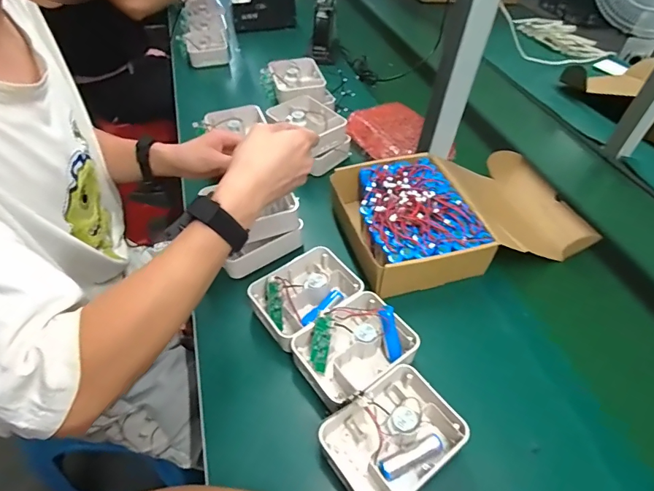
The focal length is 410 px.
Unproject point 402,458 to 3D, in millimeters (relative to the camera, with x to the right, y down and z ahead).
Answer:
(76, 215, 415)

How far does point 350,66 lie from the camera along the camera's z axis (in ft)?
3.436

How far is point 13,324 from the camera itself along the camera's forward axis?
324 millimetres

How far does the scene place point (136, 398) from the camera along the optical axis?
626mm

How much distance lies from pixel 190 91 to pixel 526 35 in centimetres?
100.2

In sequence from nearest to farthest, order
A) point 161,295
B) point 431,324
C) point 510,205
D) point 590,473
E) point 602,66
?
1. point 161,295
2. point 590,473
3. point 431,324
4. point 510,205
5. point 602,66

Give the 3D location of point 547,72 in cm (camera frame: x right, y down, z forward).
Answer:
(55.9, -43.7, 103.9)

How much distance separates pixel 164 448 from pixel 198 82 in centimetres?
88.1

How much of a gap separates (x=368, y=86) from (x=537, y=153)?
61.7cm

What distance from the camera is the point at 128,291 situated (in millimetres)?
357

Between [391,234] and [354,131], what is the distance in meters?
0.313

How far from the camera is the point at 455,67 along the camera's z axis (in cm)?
57.7

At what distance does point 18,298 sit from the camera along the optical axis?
0.330 m

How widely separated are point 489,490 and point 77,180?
590mm

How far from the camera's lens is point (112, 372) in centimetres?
35.2

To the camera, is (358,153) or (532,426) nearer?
(532,426)

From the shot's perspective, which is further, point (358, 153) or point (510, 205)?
point (358, 153)

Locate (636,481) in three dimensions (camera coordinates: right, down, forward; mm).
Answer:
(319, 243, 423)

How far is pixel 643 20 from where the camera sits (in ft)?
4.059

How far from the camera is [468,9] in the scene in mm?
523

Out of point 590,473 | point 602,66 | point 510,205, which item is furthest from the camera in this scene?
point 602,66

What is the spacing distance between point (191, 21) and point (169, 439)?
1068 millimetres
